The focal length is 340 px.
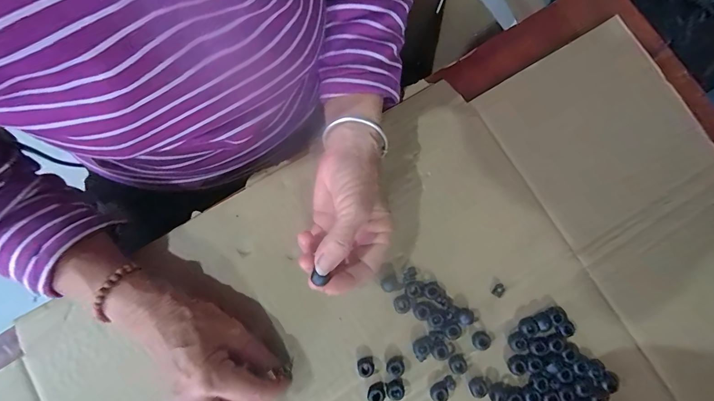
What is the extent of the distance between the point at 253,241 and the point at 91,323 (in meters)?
0.160

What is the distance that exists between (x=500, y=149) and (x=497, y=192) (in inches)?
1.76

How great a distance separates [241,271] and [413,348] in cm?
17.0

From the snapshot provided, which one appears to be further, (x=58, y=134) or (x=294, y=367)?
(x=294, y=367)

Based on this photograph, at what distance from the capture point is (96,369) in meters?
0.298

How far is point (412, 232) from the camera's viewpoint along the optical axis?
32.6 centimetres

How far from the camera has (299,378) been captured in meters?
0.300

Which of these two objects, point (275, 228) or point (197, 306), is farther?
point (275, 228)

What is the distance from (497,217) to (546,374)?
143mm

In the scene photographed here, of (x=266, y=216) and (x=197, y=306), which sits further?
(x=266, y=216)

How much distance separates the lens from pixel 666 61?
379 millimetres

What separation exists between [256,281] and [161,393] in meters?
0.122

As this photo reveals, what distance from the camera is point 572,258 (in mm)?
330

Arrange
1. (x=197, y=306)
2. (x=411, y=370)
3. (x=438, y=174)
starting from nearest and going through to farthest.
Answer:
1. (x=197, y=306)
2. (x=411, y=370)
3. (x=438, y=174)

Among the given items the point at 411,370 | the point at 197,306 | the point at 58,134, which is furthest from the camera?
the point at 411,370

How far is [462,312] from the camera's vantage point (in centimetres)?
31.0

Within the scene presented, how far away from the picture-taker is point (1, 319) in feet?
4.112

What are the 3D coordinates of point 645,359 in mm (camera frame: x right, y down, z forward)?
(261, 144, 313)

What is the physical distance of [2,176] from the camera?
25.7cm

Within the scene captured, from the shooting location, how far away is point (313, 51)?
0.291 m

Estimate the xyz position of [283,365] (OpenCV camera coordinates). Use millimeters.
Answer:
(-64, 142, 295)

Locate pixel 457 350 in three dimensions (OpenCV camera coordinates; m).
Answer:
(0.091, 0.137, 0.311)
